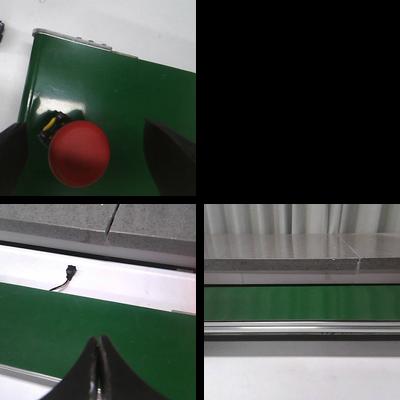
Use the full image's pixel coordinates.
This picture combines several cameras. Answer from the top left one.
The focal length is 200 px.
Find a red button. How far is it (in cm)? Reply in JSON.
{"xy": [79, 153], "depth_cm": 12.4}
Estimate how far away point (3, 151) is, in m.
0.086
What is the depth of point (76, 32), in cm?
27.2
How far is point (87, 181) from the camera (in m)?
0.123
